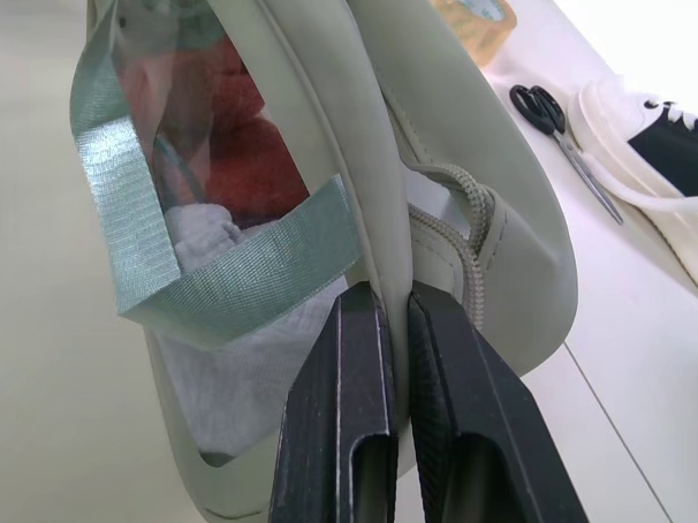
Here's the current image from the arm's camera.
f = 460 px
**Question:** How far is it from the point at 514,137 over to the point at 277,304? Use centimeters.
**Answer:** approx. 8.8 cm

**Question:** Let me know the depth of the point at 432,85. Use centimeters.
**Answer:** approx. 13.4 cm

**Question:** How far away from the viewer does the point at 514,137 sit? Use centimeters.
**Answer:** approx. 13.7 cm

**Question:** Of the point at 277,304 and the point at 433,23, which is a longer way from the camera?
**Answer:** the point at 433,23

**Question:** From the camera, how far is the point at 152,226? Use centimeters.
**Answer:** approx. 13.0 cm

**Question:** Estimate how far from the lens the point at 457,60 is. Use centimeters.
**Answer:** approx. 13.8 cm

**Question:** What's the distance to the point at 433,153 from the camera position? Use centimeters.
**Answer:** approx. 12.9 cm

